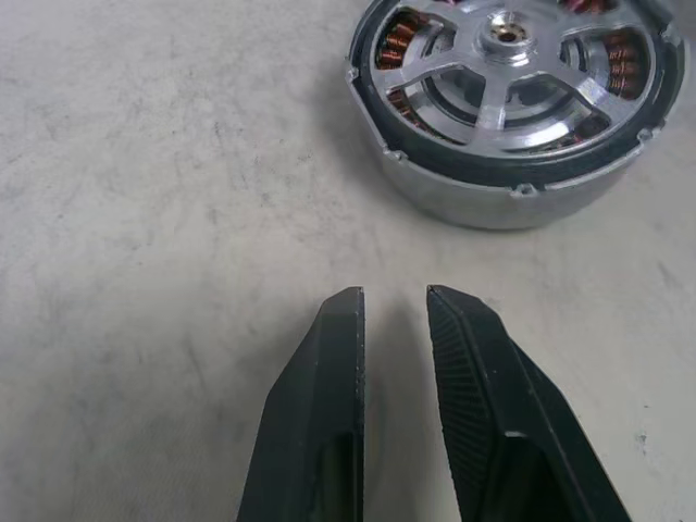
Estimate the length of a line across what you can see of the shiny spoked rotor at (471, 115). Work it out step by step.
Real size ≈ 7.1 cm
Opposite edges: (363, 115), (668, 115)
Size in the image = 668 - 363 = 305 px
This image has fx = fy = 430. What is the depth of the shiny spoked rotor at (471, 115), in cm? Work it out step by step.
Distance from the camera = focal length × real size / size in the image = 430 × 7.1 / 305 = 10.0 cm
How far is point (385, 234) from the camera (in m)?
0.12
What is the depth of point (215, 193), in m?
0.12
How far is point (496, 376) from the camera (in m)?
0.06
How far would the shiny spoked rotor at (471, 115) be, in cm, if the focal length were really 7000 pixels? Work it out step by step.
Distance from the camera = focal length × real size / size in the image = 7000 × 7.1 / 305 = 163.0 cm
